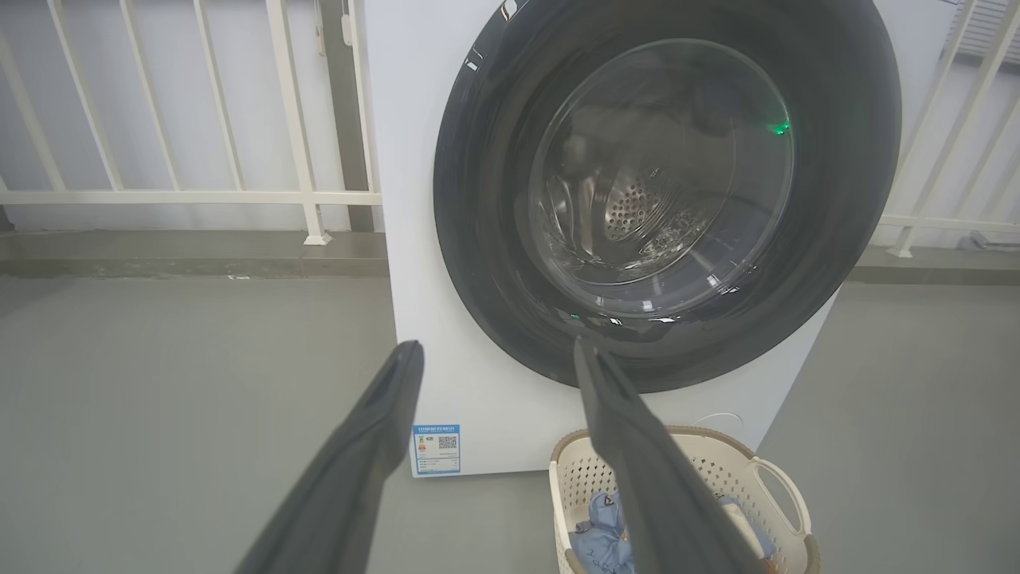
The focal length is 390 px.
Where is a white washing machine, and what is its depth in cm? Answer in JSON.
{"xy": [639, 146], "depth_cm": 43.3}
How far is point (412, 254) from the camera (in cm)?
43.0
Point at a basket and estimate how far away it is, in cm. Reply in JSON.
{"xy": [723, 459], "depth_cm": 56.8}
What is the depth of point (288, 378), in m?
0.825
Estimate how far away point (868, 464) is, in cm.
70.0
